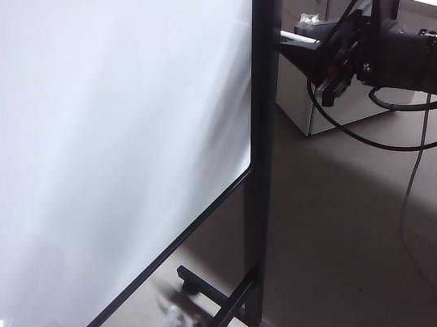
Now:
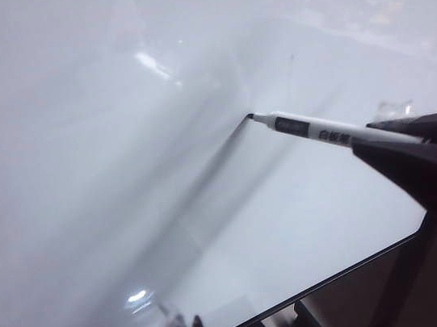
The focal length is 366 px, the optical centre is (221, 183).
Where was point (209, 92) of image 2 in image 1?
out of view
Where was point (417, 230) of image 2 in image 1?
[249, 165]
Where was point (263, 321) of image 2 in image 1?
out of view
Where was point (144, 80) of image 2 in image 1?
out of view
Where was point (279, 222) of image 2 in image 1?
[23, 222]
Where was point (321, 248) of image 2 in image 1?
[128, 227]
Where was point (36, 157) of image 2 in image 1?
out of view
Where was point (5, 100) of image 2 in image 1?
out of view
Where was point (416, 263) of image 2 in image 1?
[263, 197]
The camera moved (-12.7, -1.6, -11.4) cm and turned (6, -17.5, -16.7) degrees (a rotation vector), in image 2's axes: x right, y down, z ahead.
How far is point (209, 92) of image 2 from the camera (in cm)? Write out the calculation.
Match in image 1: out of view, so can't triangulate
Depth by eye ≈ 27.2 cm
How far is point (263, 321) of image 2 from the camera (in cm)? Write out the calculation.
Match in image 1: out of view, so can't triangulate
Depth by eye ≈ 50.7 cm
